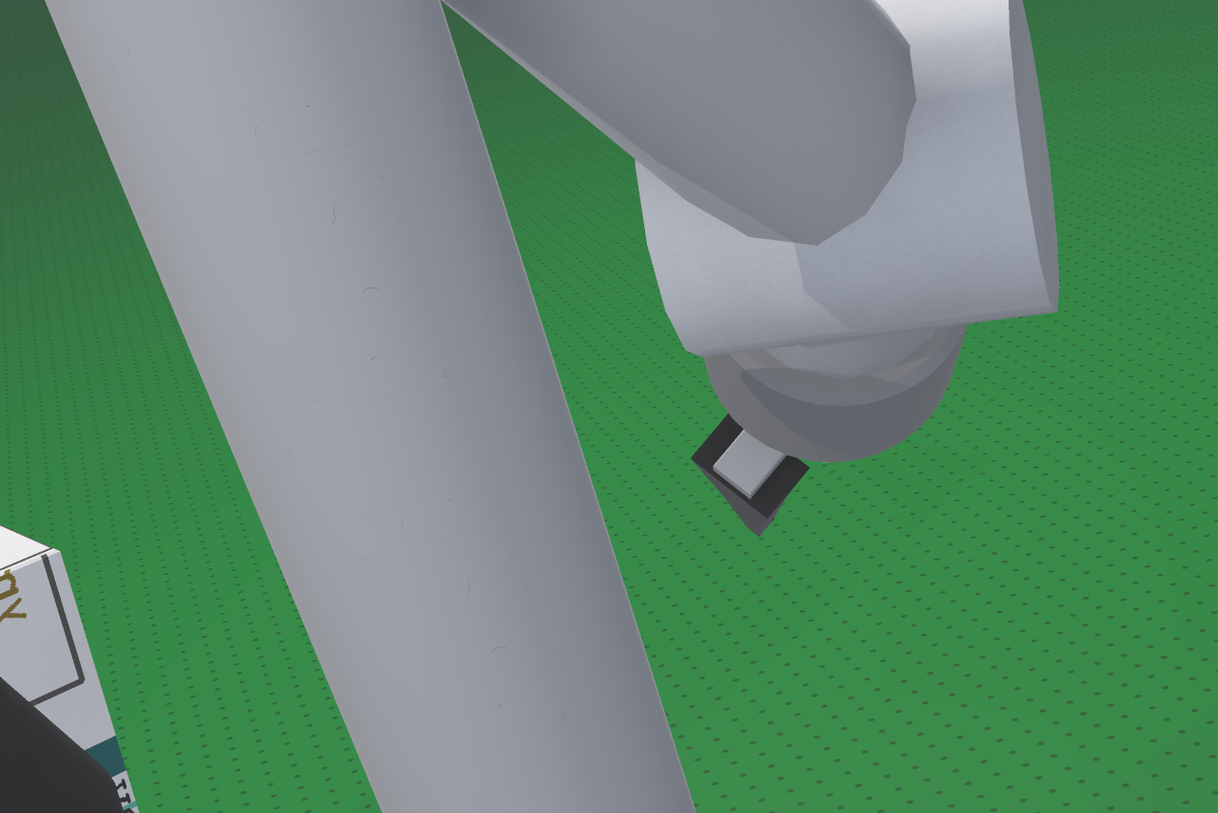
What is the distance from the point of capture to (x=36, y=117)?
289.5 cm

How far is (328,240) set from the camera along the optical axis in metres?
0.37

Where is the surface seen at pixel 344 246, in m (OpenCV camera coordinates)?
(-0.042, -0.025, 0.367)

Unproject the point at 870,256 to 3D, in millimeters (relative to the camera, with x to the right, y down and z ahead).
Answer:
(57, -33, 509)

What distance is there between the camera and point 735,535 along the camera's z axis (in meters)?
1.13

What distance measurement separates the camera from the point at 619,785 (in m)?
0.44

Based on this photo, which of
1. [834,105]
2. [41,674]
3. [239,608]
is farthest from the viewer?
[239,608]

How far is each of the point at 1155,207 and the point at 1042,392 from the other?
33.6 centimetres

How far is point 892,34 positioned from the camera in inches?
19.49

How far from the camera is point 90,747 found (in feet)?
2.29

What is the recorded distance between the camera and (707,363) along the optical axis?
65.6 cm

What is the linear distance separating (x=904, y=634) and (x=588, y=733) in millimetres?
576

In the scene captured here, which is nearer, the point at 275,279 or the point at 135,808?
the point at 275,279

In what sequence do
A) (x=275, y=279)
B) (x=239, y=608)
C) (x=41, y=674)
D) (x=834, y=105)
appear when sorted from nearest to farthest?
(x=275, y=279) < (x=834, y=105) < (x=41, y=674) < (x=239, y=608)

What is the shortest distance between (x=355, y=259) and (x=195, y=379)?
1.26m

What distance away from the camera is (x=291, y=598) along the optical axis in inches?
46.28

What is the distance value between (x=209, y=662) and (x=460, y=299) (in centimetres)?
76.8

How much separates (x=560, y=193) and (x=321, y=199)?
155.2 centimetres

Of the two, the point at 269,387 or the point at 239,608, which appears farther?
the point at 239,608

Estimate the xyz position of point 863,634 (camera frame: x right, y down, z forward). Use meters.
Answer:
(0.110, 0.098, 0.999)

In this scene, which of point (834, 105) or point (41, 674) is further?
point (41, 674)

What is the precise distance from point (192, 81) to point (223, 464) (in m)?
1.07

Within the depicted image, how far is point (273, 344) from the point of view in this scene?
14.82 inches
